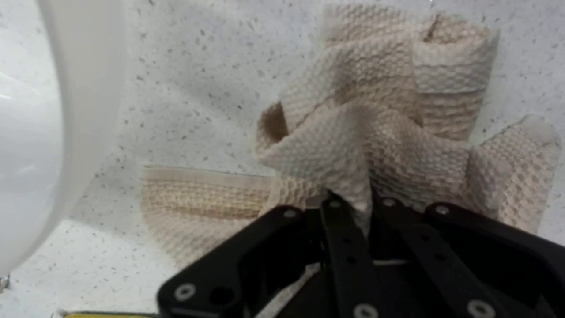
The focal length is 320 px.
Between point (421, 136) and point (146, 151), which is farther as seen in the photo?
point (146, 151)

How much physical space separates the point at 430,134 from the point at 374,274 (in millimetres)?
89

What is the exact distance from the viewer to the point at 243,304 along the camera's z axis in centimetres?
9.1

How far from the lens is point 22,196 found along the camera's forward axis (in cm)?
19.7

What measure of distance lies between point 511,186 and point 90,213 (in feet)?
0.81

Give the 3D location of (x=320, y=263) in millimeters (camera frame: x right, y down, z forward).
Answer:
(14, 40, 126)

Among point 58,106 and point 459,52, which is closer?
point 459,52

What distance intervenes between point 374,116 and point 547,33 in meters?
0.08

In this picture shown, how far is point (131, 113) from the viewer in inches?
6.96

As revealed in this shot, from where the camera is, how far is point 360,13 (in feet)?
0.47

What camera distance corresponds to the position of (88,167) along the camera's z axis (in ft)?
0.63

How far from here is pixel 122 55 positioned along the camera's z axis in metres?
0.16

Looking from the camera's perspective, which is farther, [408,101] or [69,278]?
[69,278]

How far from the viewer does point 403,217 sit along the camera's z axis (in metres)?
0.12

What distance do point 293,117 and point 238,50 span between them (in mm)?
45

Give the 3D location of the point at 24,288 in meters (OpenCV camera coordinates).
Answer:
(-0.206, 0.102, 0.257)

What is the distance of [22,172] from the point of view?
18.9cm
